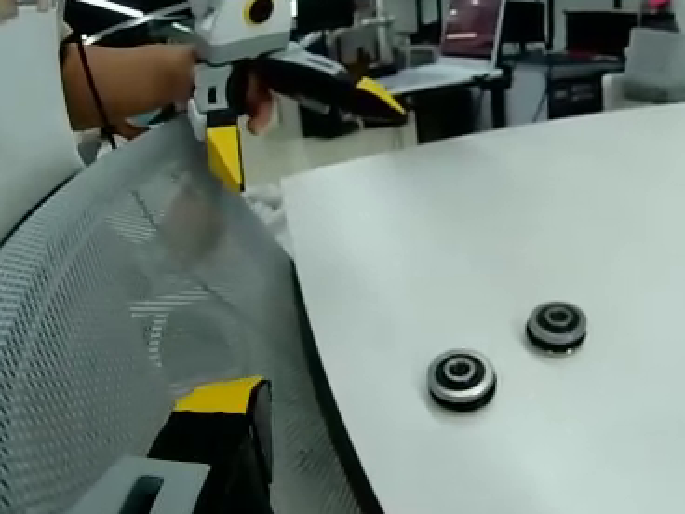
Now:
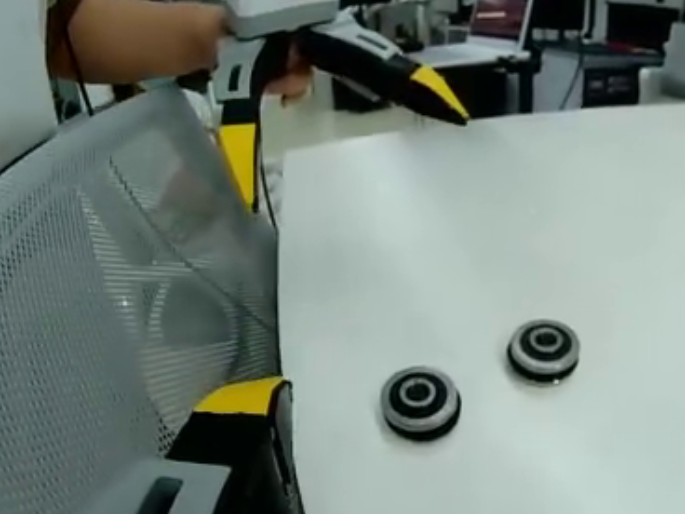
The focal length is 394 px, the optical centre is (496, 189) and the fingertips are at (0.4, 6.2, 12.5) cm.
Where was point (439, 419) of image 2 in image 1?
[479, 390]
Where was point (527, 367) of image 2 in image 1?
[546, 340]
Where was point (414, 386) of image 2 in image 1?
[456, 364]
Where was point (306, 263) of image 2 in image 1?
[326, 275]
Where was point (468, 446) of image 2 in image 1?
[505, 415]
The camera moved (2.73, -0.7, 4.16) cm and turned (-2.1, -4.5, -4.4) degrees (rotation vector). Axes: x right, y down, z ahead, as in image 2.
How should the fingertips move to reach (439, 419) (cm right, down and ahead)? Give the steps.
Match in image 1: (479, 390)
Lens distortion: too large to triangulate
Estimated depth: about 17.2 cm
Right of the camera: about -2.9 cm
Down from the camera: about 11.5 cm
From the fingertips = (right, down, depth) - fingertips = (-2.9, 11.5, 17.2) - (0.4, 6.2, 12.5) = (-3.3, 5.3, 4.7) cm
Is that point where the fingertips would close? no
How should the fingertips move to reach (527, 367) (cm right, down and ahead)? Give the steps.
Match in image 1: (546, 340)
Lens distortion: significant, but it mostly cancels in the depth
Corrected for the turn = (546, 340) rotated by (2.1, 4.5, 4.4) degrees = (566, 330)
Disparity in x = 566 - 527 = 39 px
Pixels from centre = 566 - 496 = 70 px
Depth = (focal length * move right - pixels from centre * move ahead) / disparity = (394 * 2.73 - 70 * 4.16) / 39 = (1075.62 - 291.2) / 39 = 784.42 / 39 = 20.1 cm
Right of the camera: about 1.7 cm
Down from the camera: about 9.9 cm
From the fingertips = (right, down, depth) - fingertips = (1.7, 9.9, 20.1) - (0.4, 6.2, 12.5) = (1.3, 3.7, 7.6) cm
Is that point where the fingertips would close? no
